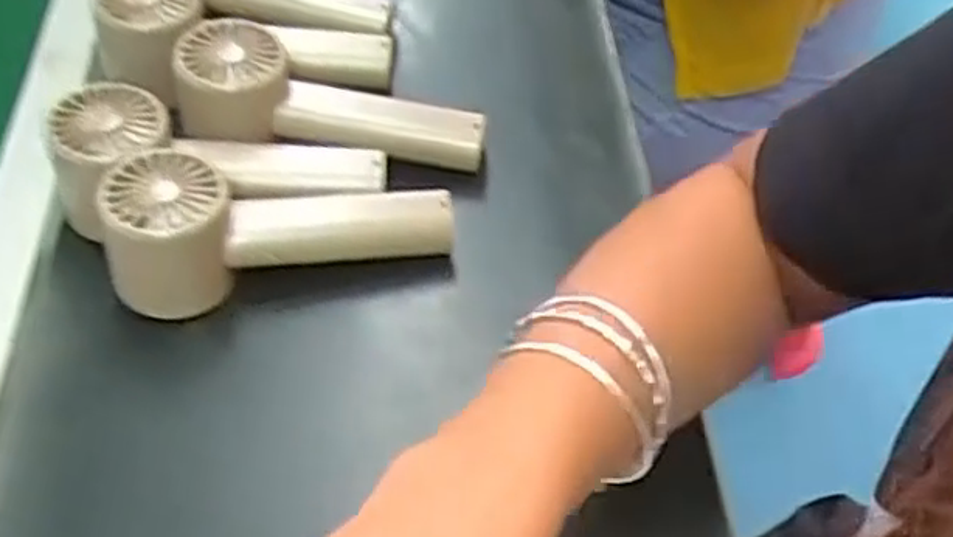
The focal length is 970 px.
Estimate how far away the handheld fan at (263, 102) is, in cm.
51.3
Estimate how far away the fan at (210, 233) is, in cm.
46.6
